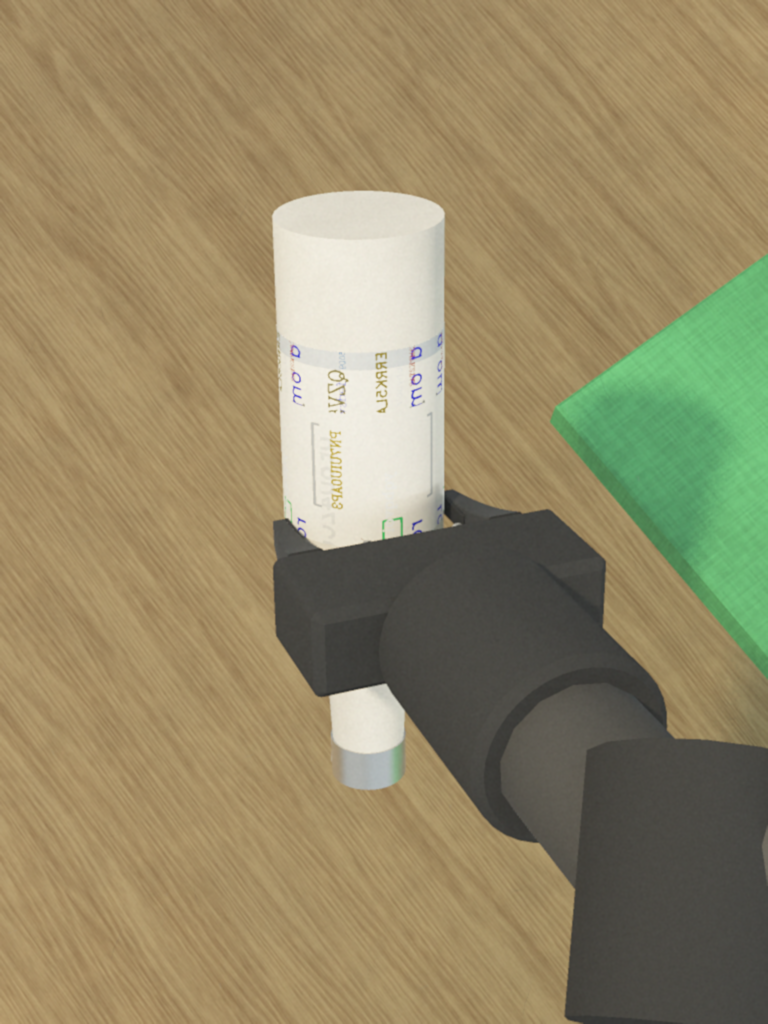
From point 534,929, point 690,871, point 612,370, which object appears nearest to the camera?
point 690,871

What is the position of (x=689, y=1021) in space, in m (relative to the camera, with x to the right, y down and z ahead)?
(0.072, 0.120, 0.415)

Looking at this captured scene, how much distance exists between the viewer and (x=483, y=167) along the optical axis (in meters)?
2.14

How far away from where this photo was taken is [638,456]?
1.06 metres

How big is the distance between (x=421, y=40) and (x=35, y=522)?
0.78m

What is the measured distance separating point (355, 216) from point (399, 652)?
0.520ft

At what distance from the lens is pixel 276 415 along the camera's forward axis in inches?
79.61

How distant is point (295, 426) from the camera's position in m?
0.63

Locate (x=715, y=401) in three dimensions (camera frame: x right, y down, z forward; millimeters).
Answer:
(203, -68, 1077)

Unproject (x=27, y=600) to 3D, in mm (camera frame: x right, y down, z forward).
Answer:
(-394, 98, 1938)

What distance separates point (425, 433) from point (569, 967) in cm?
23.3

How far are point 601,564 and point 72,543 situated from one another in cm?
143.3

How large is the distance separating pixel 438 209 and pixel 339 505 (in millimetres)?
110

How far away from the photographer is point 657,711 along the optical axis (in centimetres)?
51.9

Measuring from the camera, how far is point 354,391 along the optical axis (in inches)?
23.98

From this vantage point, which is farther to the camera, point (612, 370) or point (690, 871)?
point (612, 370)

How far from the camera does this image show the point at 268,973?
182.3cm

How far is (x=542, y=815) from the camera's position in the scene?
481 mm

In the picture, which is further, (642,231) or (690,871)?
(642,231)

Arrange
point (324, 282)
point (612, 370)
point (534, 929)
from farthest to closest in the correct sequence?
point (534, 929), point (612, 370), point (324, 282)

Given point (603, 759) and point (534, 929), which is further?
point (534, 929)

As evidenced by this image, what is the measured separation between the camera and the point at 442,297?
2.030ft

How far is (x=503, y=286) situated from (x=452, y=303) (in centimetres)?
6.6
